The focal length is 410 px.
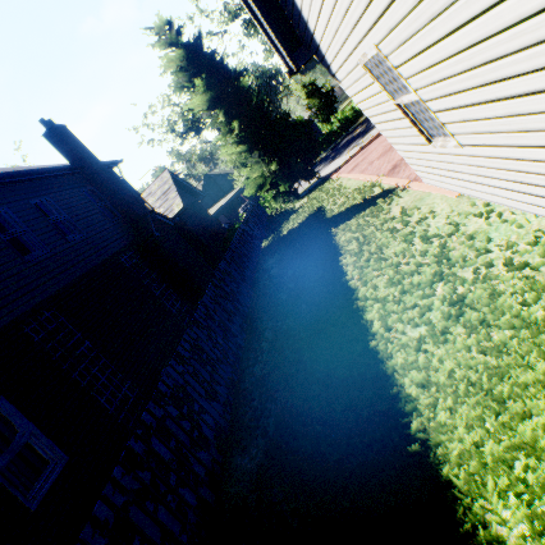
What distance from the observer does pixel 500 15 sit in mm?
2390

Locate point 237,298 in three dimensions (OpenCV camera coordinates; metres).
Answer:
(-0.87, 0.58, 10.02)

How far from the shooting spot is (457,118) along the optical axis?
4.15 m

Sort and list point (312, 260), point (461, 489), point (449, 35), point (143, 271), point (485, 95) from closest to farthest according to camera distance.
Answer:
point (461, 489), point (449, 35), point (485, 95), point (312, 260), point (143, 271)

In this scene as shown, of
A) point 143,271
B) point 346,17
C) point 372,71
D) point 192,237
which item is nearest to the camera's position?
point 346,17

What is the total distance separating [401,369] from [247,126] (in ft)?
76.8

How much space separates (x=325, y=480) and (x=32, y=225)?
1017cm

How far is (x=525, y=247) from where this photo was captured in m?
4.27

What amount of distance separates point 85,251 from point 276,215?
41.0 feet

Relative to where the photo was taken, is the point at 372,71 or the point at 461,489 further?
the point at 372,71

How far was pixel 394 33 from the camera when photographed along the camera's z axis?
3.75 metres

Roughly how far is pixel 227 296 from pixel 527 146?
717 cm

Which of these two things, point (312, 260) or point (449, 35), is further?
point (312, 260)

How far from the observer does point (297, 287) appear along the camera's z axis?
28.0 feet

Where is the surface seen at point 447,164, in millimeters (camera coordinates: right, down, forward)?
(2444, -1542, 5713)

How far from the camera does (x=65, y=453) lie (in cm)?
744

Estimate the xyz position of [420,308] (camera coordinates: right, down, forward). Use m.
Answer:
(1.56, 0.36, 4.51)

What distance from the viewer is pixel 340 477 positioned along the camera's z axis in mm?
3386

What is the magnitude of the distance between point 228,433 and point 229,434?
0.06 m

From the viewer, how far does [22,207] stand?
10680 mm

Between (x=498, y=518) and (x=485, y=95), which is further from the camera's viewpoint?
(x=485, y=95)

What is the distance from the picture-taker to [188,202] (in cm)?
2347

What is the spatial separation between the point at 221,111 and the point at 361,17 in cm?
2107
